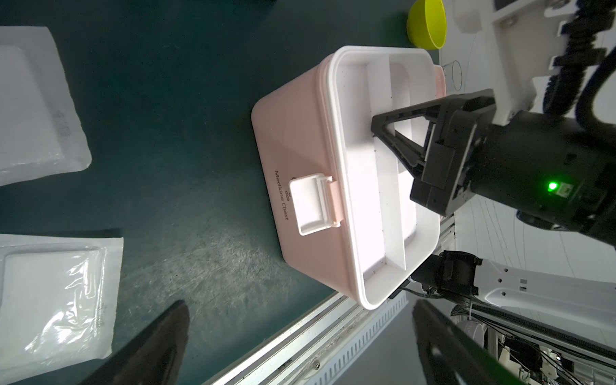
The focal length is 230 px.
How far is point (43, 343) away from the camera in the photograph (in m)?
0.16

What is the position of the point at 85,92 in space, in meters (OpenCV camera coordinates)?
(-0.177, -0.074, 0.174)

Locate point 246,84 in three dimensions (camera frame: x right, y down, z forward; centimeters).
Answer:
(-7.3, -11.9, 26.4)

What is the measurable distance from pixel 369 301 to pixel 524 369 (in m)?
1.50

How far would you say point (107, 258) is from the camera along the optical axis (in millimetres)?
186

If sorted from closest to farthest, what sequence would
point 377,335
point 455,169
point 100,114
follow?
point 455,169, point 100,114, point 377,335

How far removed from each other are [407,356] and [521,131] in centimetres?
57.6

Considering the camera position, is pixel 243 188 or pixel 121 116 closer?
pixel 121 116

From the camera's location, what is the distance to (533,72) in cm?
13.0

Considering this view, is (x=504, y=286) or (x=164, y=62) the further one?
(x=504, y=286)

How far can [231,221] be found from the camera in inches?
10.12

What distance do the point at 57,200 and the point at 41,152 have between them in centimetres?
3.4

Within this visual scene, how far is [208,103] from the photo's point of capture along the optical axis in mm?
237

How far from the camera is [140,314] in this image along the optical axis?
0.20 meters

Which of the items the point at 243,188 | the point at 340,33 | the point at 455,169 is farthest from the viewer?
the point at 340,33

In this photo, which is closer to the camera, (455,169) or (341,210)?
(455,169)

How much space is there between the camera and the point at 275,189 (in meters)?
0.26

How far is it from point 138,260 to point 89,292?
37 millimetres

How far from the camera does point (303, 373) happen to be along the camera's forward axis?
336 mm

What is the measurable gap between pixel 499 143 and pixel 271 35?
0.877ft

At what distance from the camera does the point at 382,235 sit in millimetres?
270

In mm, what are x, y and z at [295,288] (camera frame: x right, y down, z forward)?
(-19, 125, 322)

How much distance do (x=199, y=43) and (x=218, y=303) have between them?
0.26 meters
